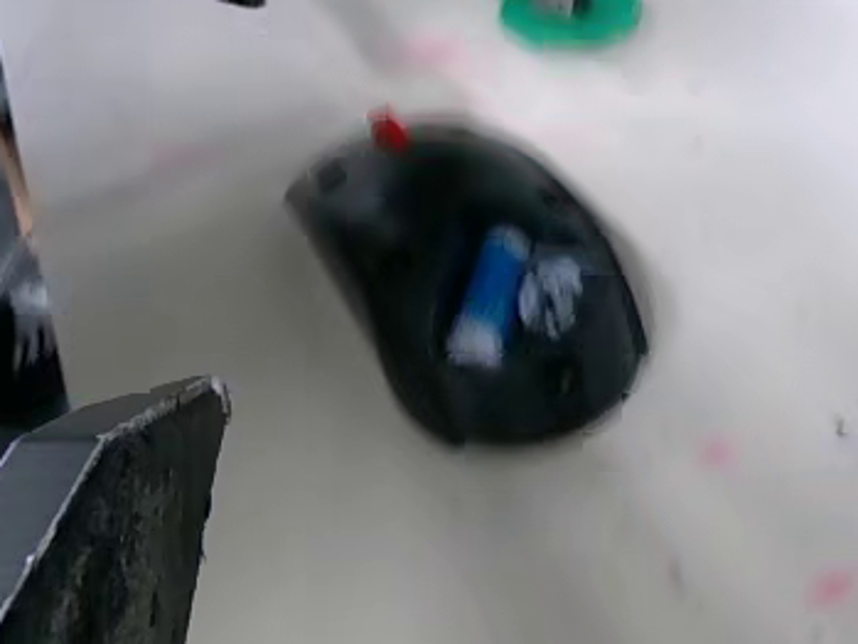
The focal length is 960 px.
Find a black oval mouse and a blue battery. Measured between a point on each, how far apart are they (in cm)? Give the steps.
Black oval mouse: pixel (483, 281), depth ≈ 20.4 cm
Blue battery: pixel (478, 340), depth ≈ 19.7 cm
Gap in the image plane ≈ 1.3 cm
Depth gap = 20.4 − 19.7 = 0.7 cm
Straight-line distance = √(gap in the image plane² + depth gap²) = √(1.3² + 0.7²) = 1.5 cm
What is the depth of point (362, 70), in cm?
30.2
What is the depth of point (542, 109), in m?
0.278
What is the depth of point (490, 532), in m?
0.187
